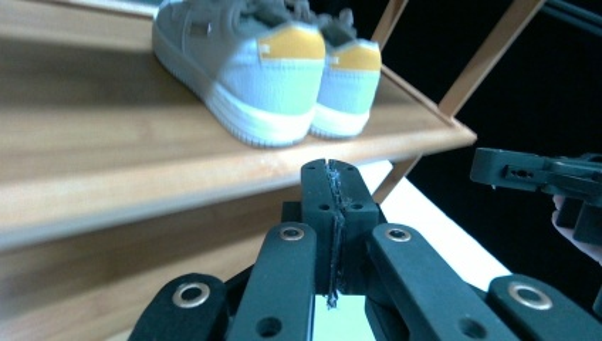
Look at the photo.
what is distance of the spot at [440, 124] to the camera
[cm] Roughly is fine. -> 34 cm or so.
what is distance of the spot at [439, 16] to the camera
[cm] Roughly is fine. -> 106 cm or so.
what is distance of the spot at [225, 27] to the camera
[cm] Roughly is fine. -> 17 cm or so.
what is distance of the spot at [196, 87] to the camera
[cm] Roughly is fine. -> 20 cm or so.
